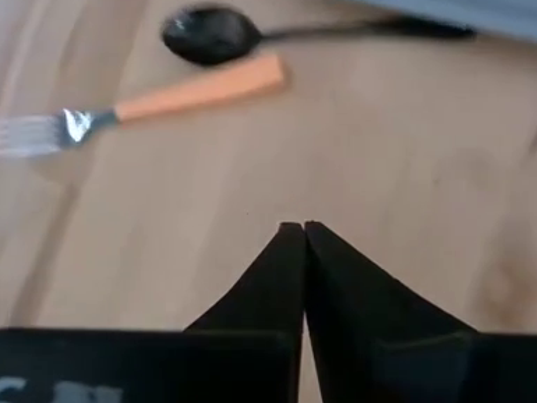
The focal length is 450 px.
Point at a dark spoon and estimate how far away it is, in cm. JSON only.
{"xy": [212, 35], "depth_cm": 26.5}
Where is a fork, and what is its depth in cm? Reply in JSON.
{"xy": [28, 135], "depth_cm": 30.8}
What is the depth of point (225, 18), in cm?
26.4
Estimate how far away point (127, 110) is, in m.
0.285
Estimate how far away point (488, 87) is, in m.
0.228
